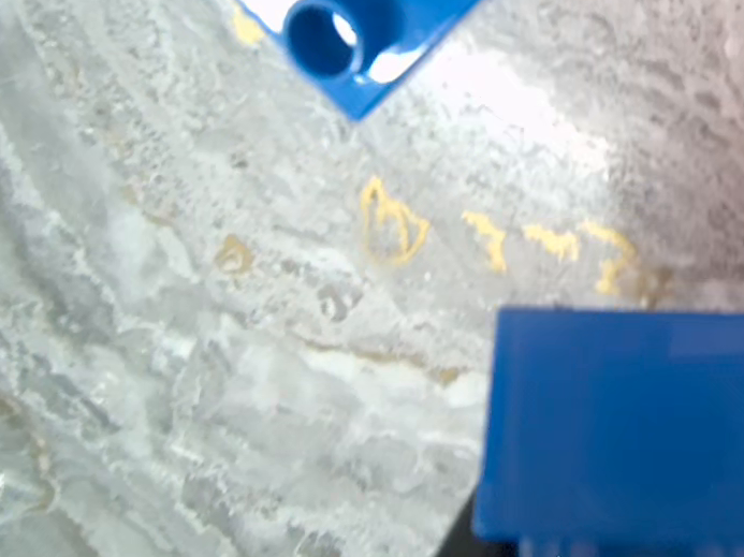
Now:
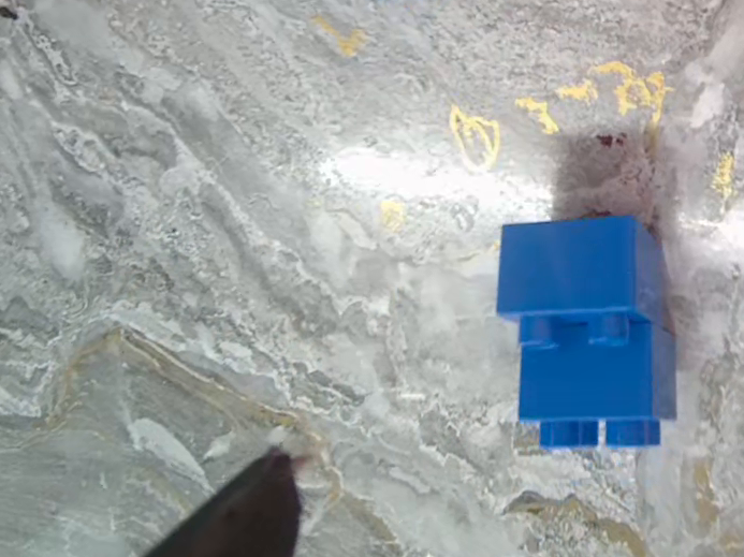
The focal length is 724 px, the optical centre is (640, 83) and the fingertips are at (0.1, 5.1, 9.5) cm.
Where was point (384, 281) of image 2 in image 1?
[195, 324]
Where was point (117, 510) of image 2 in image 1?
out of view
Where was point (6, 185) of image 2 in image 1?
out of view
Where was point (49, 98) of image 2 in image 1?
out of view
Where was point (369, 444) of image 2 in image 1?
[109, 476]
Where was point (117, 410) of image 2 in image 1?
out of view
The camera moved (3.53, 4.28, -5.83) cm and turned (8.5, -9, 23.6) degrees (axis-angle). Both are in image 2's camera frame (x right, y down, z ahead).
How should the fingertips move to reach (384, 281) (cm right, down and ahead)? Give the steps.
Match in image 1: (195, 324)
Lens distortion: small
With the camera's turn undone = (195, 324) rotated by (-8.5, 9, -23.6) degrees = (461, 567)
Parallax in y = 567 − 281 = 286 px
Pixels from centre = 567 − 83 = 484 px
Depth = (focal length × move down − pixels from centre × move ahead) / parallax = (724 × 4.28 − 484 × (-5.83)) / 286 = (3098.72 − (-2821.72)) / 286 = 5920.44 / 286 = 20.7 cm
Right of the camera ≈ -7.3 cm
Down from the camera ≈ 5.3 cm
Offset = (right, down, depth) − fingertips = (-7.3, 5.3, 20.7) − (0.1, 5.1, 9.5) = (-7.4, 0.2, 11.2) cm
Between the fingers? no
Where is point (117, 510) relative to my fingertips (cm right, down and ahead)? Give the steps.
Match in image 1: out of view, so can't triangulate
Depth ≈ 24.8 cm
Right of the camera ≈ -18.0 cm
Down from the camera ≈ 13.7 cm
Offset = (right, down, depth) − fingertips = (-18.0, 13.7, 24.8) − (0.1, 5.1, 9.5) = (-18.1, 8.6, 15.3) cm
Between the fingers? no
